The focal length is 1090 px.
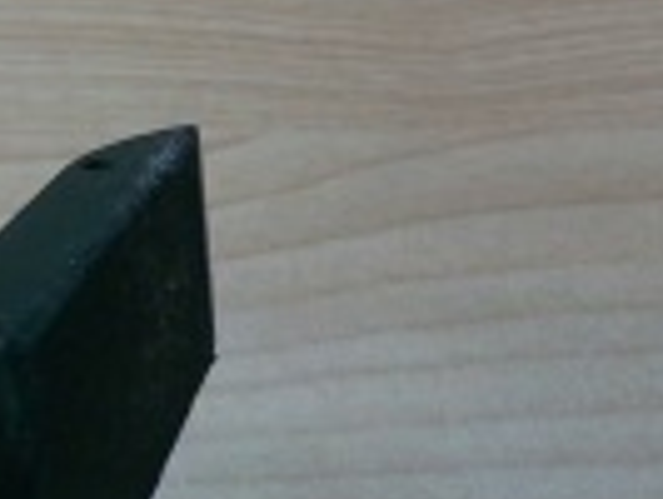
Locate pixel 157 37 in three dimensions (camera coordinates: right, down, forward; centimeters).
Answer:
(-2.7, -3.4, 17.4)

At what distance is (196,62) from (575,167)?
6.1cm

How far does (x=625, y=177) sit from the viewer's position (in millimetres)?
148

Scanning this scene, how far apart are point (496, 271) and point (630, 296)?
0.059 feet

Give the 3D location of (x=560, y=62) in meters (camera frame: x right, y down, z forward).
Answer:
(0.035, -0.028, 0.160)

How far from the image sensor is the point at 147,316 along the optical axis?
8.6 centimetres

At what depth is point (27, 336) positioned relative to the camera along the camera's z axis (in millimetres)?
68

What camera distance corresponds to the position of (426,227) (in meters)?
0.150

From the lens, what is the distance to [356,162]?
157 millimetres

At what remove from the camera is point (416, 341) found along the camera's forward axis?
0.142 m

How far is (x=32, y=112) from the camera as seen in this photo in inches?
6.69

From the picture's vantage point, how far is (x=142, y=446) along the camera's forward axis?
86mm

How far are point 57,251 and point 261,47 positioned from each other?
0.098 m

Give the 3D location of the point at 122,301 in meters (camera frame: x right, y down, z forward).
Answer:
(-0.014, 0.003, 0.081)

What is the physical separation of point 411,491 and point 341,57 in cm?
6.8

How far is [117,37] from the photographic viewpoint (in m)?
0.175
